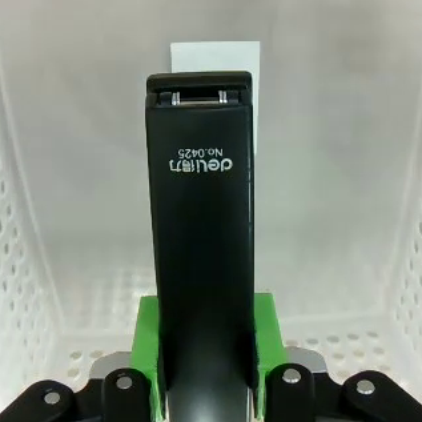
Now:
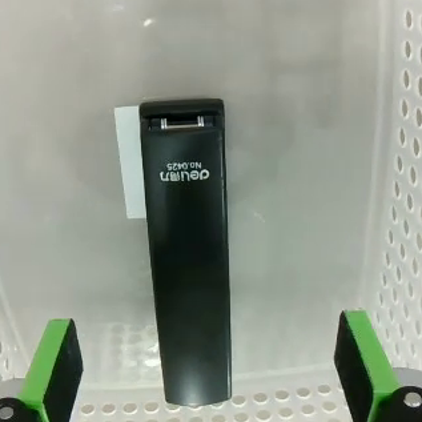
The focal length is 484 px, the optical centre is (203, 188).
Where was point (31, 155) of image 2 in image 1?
[80, 89]
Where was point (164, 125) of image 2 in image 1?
moved
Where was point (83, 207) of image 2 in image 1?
[131, 144]
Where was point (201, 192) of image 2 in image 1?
moved
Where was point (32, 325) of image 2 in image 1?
[66, 267]
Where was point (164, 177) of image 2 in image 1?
moved
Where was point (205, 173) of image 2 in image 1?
moved
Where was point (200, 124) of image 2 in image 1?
moved
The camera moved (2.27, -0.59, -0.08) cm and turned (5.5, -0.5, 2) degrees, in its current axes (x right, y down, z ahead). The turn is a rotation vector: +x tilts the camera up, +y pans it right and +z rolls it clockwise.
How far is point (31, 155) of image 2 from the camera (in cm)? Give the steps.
Same point in image 1: (80, 89)
Lens distortion: too large to triangulate
Estimated depth ≈ 19.1 cm
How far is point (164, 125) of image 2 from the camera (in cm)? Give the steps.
Same point in image 1: it moved, so can't triangulate
Estimated depth ≈ 15.5 cm
